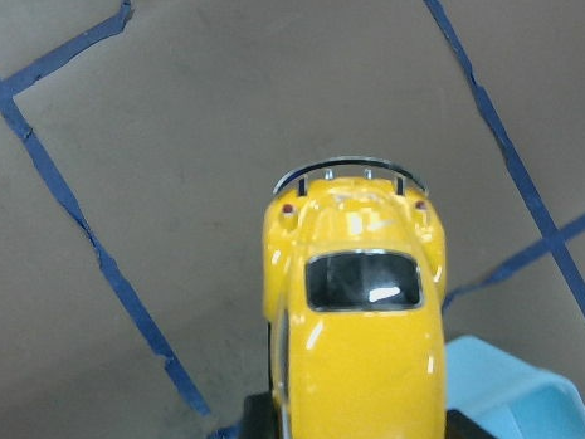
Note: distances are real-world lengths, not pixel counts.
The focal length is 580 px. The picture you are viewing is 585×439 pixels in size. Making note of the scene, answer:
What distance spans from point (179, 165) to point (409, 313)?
0.751ft

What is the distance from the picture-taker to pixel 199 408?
1.169 ft

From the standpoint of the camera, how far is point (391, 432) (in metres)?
0.135

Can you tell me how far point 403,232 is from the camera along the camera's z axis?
0.150m

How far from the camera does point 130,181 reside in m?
0.341

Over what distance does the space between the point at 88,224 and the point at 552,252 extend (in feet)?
0.917

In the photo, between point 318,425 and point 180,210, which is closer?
point 318,425

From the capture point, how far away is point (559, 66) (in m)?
0.340

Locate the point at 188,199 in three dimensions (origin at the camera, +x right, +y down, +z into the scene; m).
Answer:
(-0.061, -0.012, 0.343)

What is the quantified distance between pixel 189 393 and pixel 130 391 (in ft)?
0.115

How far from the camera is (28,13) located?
33.0 centimetres

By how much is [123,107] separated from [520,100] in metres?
0.233

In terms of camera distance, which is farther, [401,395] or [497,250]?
[497,250]

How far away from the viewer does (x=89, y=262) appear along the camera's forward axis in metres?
0.346

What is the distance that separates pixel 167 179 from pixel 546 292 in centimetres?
24.1

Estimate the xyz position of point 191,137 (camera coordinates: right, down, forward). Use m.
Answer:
(-0.058, -0.047, 0.340)

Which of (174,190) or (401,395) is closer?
(401,395)

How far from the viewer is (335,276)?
5.62 inches

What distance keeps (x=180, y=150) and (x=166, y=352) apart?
0.121 meters

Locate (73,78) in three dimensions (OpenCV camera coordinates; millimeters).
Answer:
(-124, -80, 335)

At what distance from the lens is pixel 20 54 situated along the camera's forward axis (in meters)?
0.332
